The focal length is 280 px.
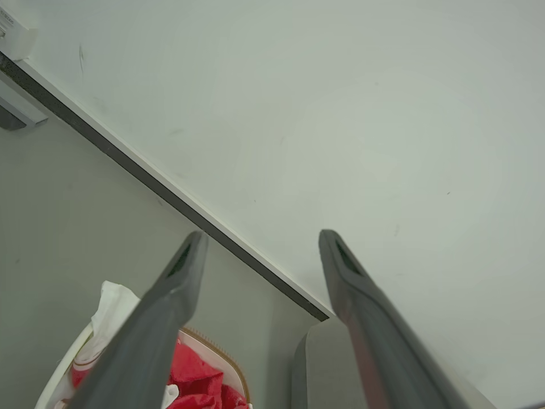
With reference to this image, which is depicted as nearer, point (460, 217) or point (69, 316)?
point (69, 316)

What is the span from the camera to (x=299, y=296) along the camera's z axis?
3.250 feet

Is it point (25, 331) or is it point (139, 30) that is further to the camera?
point (139, 30)

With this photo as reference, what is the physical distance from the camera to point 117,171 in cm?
73.8

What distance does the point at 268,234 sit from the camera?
2.837 ft

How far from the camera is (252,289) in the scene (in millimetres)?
876

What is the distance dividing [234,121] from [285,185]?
0.710 feet

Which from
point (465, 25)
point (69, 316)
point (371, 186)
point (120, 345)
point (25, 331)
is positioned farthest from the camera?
point (371, 186)

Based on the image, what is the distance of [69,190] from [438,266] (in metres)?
1.048

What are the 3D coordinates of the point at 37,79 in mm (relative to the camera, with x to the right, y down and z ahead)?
(-575, -307, 641)

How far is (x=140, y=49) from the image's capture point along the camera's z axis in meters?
0.618

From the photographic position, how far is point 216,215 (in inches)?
32.93

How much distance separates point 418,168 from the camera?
2.383ft

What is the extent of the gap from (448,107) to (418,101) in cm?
6.9

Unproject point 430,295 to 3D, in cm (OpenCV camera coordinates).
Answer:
(53.9, 31.0, 95.4)

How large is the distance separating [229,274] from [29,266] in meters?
0.496

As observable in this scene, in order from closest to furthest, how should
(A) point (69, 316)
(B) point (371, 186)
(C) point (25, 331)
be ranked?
(C) point (25, 331) < (A) point (69, 316) < (B) point (371, 186)

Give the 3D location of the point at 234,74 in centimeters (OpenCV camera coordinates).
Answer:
(-8.5, -29.6, 63.7)

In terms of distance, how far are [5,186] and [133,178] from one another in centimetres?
30.2

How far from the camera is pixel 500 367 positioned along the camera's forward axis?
114.6 centimetres

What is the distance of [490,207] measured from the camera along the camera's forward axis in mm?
770

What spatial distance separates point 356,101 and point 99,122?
0.646m
